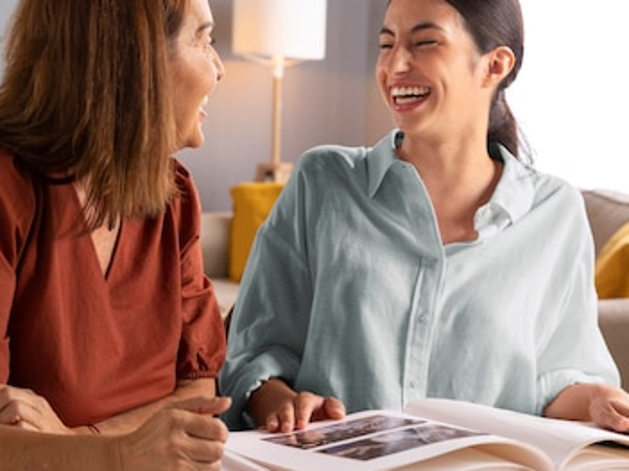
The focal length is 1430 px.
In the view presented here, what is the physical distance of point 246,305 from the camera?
1784mm

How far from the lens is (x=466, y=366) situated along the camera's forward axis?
5.80ft

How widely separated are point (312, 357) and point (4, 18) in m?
4.23

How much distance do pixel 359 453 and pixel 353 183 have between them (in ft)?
2.18

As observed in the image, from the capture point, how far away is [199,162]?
20.2 ft

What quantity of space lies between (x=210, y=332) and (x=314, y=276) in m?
0.26

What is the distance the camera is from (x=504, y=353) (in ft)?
5.77

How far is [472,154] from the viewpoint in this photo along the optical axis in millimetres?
1912

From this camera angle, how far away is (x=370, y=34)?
20.9 feet

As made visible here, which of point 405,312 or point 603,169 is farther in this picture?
point 603,169

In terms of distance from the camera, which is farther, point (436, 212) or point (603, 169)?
point (603, 169)

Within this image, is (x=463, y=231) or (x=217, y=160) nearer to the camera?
(x=463, y=231)

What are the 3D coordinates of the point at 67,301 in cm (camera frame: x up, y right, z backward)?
(-6, -24, -140)

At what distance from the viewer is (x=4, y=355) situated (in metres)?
1.32

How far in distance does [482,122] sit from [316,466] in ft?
2.78

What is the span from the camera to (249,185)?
499 cm

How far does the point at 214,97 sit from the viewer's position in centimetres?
609

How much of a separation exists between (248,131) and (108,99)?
4851 mm

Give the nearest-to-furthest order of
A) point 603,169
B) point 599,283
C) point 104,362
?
point 104,362 < point 599,283 < point 603,169

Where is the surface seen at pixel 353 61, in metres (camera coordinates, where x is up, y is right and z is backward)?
(0.78, 0.18, -6.42)

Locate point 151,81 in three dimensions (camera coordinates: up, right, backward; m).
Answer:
(0.15, -0.16, -1.42)

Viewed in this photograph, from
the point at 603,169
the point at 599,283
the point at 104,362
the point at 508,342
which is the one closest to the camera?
the point at 104,362

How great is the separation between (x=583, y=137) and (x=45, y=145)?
367 cm
